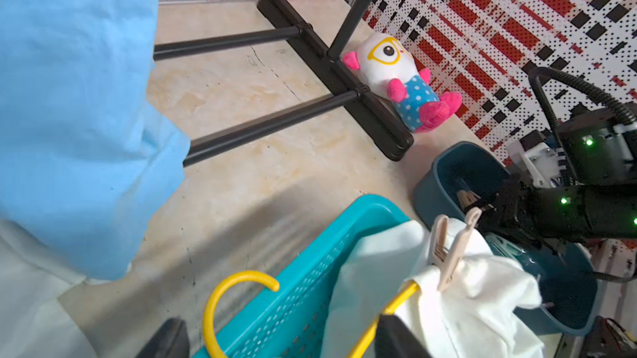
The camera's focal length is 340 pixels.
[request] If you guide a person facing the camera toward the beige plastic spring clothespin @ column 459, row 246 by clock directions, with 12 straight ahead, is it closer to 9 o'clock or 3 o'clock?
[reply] 9 o'clock.
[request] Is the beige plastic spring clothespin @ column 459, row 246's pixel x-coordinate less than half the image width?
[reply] No.
